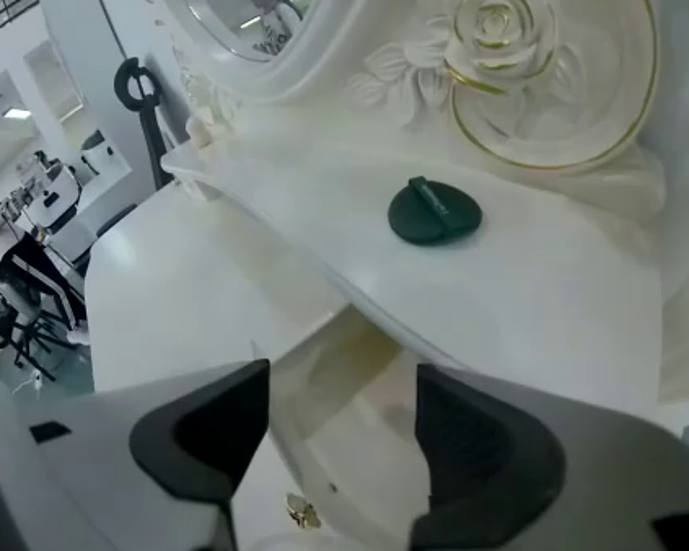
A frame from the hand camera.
Could you check if the white drawer at x=357, y=398 is closer to the camera than 3.9 in?
Nope.
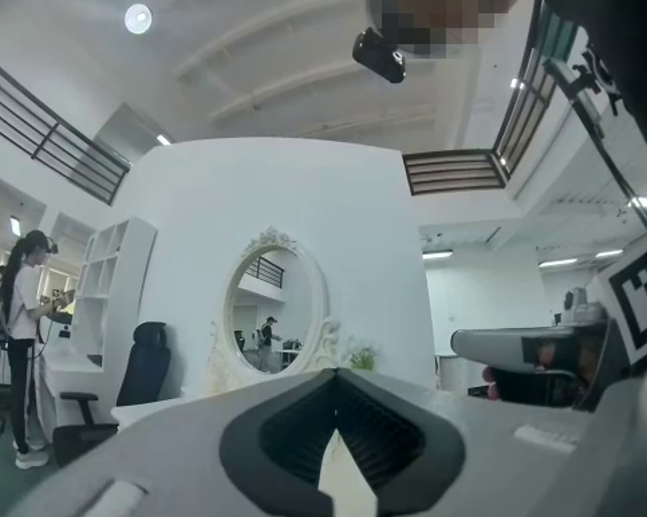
Could you check if the vanity at x=232, y=366 is closer to the camera than 10 in?
Nope.
